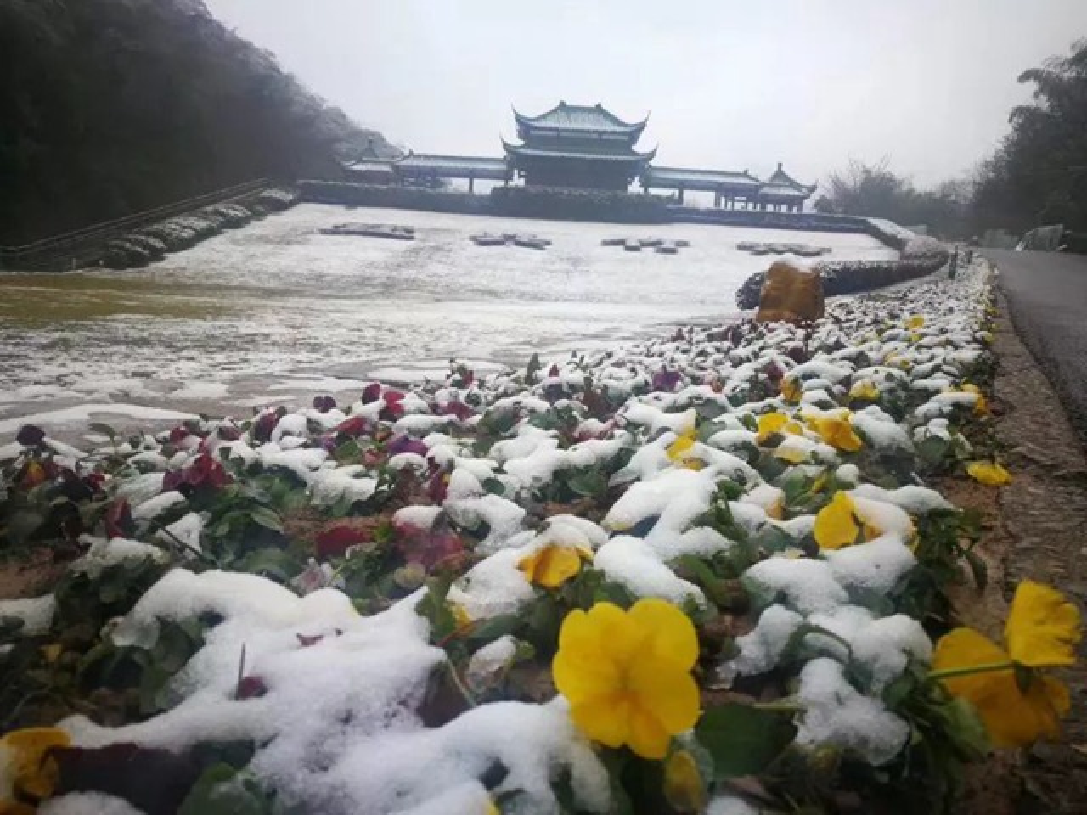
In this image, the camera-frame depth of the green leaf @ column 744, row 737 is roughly 34.7 cm.
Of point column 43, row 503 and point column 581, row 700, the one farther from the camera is point column 43, row 503.
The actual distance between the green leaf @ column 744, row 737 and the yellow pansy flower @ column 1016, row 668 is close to 10.2 cm.
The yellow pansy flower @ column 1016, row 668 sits 34.9 cm from the camera.
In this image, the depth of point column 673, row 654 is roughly 34.1 cm.
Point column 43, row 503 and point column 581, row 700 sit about 25.1 cm from each other.
